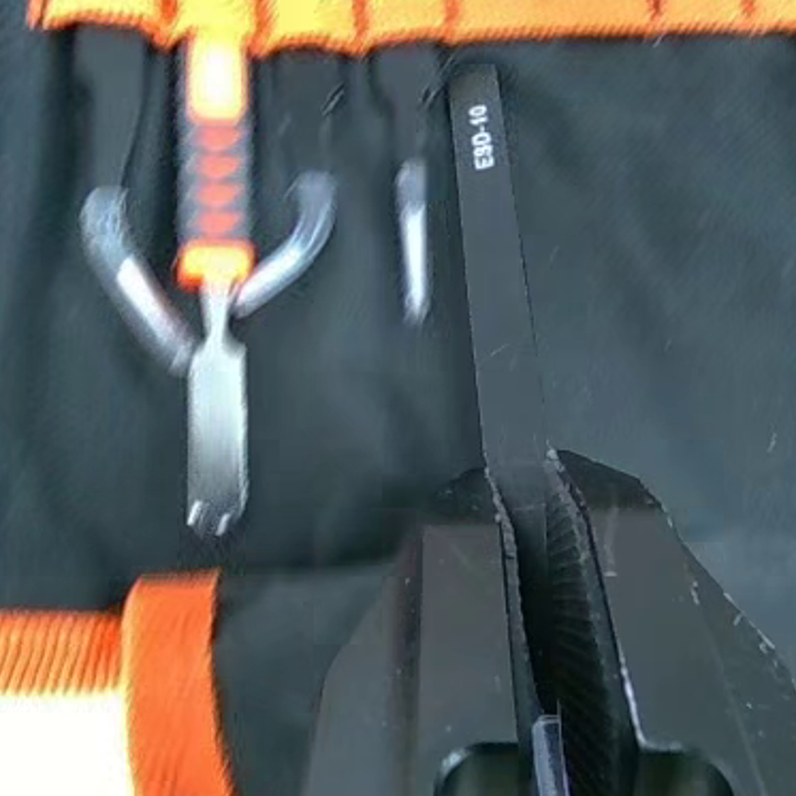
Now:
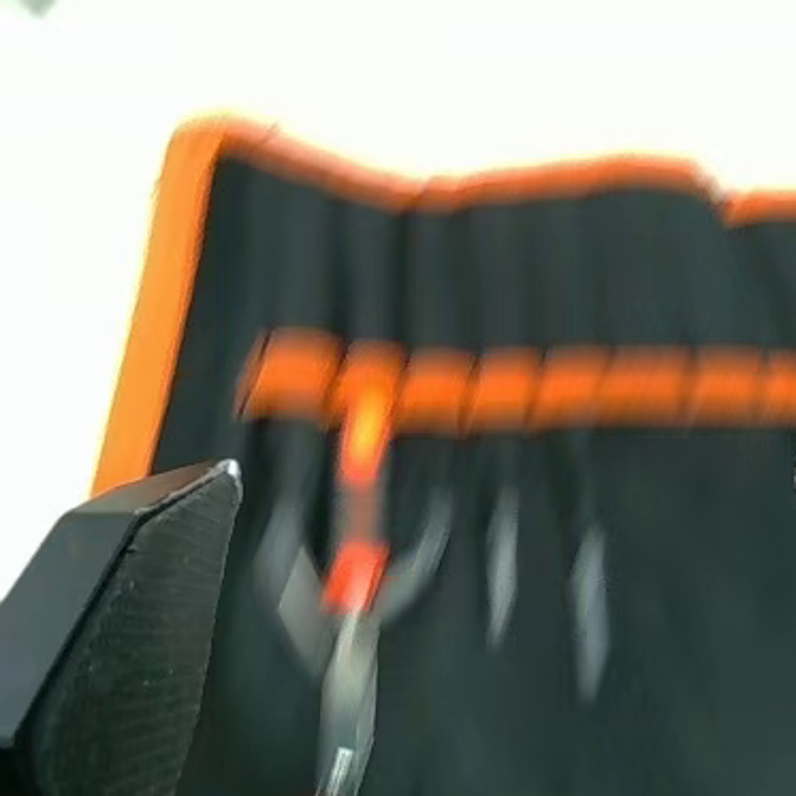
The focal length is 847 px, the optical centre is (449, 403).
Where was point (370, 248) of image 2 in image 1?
out of view
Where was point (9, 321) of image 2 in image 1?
out of view
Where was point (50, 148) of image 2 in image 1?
out of view
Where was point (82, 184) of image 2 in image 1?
out of view
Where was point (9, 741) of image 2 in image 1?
on the gripper
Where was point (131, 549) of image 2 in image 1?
on the gripper
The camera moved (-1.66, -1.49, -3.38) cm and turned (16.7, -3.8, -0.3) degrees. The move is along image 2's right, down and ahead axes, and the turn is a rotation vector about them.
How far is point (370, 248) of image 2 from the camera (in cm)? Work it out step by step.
In image 1: out of view, so can't triangulate
Depth ~ 22.1 cm
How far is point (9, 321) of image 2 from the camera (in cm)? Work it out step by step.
In image 1: out of view, so can't triangulate
Depth ~ 20.7 cm
